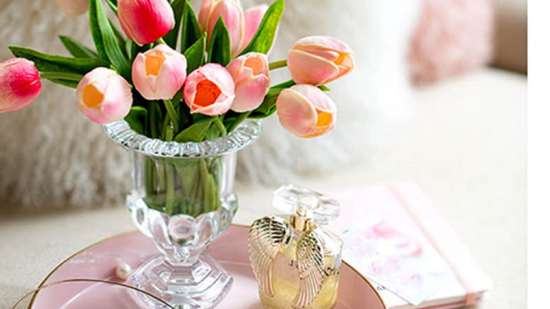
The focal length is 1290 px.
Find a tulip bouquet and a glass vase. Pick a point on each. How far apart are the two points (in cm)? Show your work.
Tulip bouquet: at (171, 63), depth: about 90.4 cm
Glass vase: at (182, 211), depth: about 100.0 cm
Difference across the image: about 11.1 cm
Depth difference = 100.0 - 90.4 = 9.6 cm
Total distance = sqrt(difference across the image^2 + depth difference^2) = sqrt(11.1^2 + 9.6^2) = 14.7 cm
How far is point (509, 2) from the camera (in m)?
1.614
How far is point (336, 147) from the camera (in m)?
1.292
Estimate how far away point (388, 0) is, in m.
1.298
